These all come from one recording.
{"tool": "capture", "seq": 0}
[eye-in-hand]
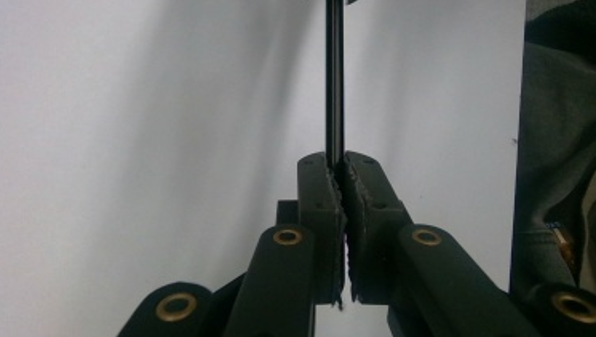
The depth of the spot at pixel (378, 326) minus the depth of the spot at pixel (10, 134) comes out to -3.1cm.
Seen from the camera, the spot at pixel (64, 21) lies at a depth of 20.2cm.
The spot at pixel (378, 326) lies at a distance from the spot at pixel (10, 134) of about 21.1cm.
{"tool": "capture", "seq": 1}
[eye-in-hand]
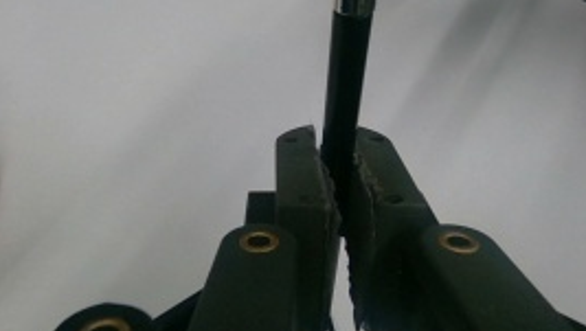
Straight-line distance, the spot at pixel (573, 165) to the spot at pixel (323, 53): 15.4cm.
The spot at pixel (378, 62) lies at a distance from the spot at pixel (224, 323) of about 24.9cm.
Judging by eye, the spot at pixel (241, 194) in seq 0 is 17.3cm from the camera.
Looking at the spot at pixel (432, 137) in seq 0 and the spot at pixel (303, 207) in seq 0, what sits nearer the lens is the spot at pixel (303, 207) in seq 0.
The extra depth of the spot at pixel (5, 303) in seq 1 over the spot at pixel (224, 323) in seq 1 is 14.5cm.
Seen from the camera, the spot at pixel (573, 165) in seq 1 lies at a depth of 26.4cm.
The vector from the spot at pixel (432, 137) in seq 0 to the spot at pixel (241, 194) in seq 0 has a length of 10.1cm.
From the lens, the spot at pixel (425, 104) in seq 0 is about 18.0cm away.
